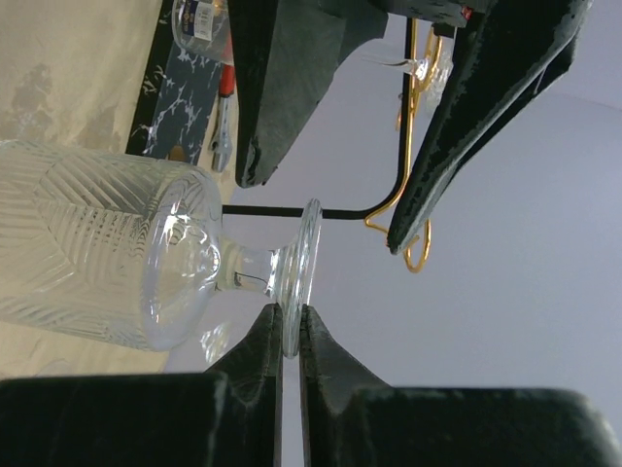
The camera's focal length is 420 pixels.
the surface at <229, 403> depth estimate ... 35 millimeters
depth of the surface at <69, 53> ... 289 millimeters
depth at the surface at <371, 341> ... 740 millimeters
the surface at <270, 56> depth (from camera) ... 139 millimeters
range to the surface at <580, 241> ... 806 millimeters
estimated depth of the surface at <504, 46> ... 107 millimeters
